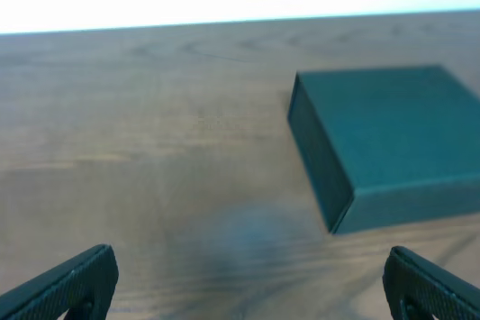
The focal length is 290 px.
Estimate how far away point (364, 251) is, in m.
0.299
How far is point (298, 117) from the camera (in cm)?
37.1
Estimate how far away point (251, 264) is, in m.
0.285
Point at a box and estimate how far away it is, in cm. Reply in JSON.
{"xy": [414, 157], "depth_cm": 27.3}
